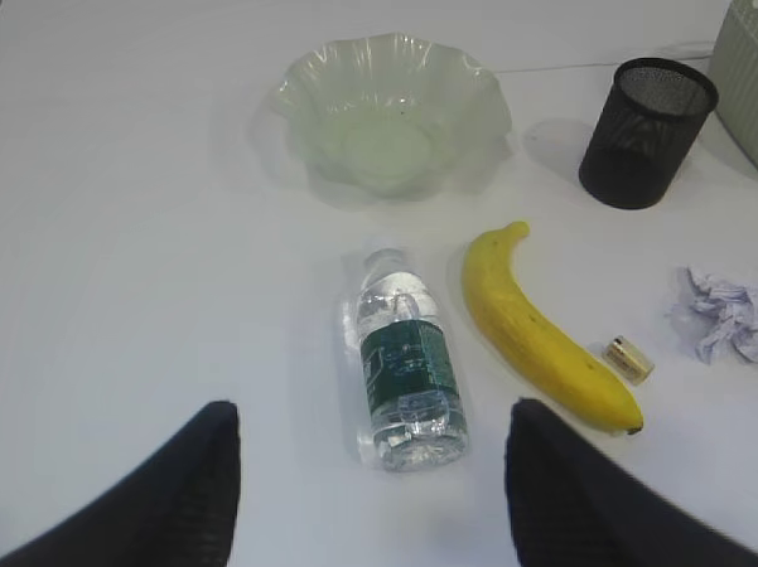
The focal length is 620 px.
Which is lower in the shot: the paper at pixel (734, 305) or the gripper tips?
the gripper tips
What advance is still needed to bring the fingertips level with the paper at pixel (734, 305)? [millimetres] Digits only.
307
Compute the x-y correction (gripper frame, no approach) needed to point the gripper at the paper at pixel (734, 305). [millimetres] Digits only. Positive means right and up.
(259, -101)
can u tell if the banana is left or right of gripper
right
